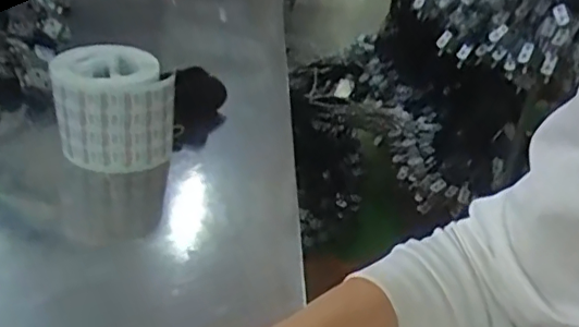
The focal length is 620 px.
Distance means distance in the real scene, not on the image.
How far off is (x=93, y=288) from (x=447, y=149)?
132.7cm

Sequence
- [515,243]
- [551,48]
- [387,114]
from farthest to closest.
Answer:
[387,114] → [551,48] → [515,243]

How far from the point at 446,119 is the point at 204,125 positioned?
1.167 metres

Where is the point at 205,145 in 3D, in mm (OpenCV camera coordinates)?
(-115, -25, 844)

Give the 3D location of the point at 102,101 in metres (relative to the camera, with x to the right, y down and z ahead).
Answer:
(-0.196, -0.065, 0.649)

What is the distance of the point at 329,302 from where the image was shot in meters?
0.382

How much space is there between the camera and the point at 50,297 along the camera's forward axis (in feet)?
1.707

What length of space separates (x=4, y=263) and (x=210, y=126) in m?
0.377

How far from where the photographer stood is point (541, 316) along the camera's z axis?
0.363 m

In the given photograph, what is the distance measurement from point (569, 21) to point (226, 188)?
81.0cm

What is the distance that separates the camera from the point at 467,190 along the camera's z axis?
5.213 ft

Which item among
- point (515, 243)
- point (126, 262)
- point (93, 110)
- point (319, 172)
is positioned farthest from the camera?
point (319, 172)

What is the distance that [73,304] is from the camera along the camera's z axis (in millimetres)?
541

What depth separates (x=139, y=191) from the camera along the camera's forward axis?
73.1 cm

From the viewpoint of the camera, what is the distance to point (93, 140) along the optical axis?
637 millimetres

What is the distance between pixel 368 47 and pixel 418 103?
2.631 feet

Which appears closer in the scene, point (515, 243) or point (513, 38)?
point (515, 243)

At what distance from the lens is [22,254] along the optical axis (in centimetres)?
56.0

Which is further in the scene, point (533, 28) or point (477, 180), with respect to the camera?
point (477, 180)

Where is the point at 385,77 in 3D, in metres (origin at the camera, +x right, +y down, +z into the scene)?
(0.387, -0.343, 2.483)

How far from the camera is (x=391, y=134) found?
1.869m

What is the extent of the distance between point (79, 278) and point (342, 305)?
0.268 meters

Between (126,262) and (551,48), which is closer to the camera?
(126,262)
